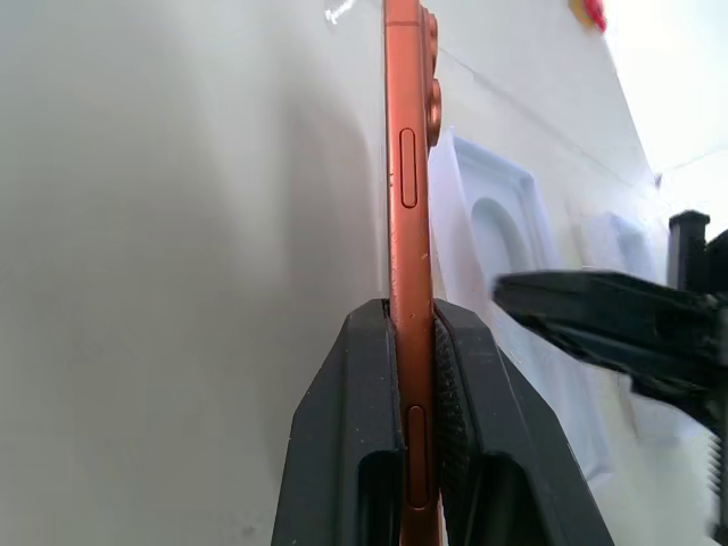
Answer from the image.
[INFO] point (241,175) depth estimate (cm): 15
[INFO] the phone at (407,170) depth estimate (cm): 9
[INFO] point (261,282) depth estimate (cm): 14
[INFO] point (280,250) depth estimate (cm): 15
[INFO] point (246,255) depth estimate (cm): 14
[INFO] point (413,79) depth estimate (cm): 10
